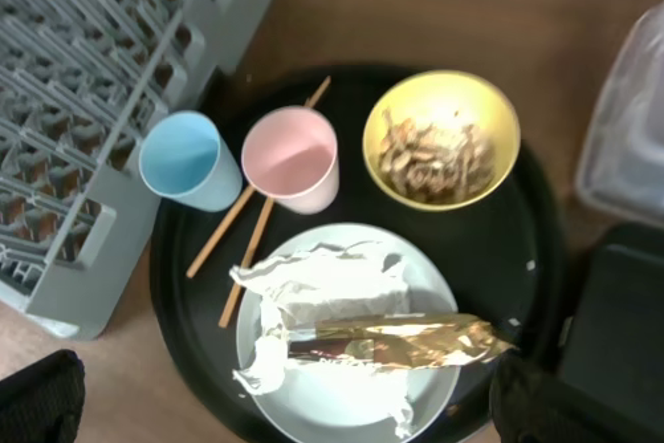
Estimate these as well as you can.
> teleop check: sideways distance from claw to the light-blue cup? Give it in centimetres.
9.3 cm left
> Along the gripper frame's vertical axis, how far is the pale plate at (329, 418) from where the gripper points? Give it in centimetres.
22.6 cm down
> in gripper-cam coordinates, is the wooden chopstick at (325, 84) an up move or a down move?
up
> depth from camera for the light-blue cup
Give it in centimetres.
41.1 cm
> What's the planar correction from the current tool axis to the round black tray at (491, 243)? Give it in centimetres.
17.2 cm right; 9.9 cm down
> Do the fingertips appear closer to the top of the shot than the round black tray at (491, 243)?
no
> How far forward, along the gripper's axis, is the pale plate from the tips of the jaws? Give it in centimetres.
18.1 cm
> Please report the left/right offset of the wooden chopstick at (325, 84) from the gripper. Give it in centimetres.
3.8 cm right
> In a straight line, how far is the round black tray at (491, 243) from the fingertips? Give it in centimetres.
31.8 cm
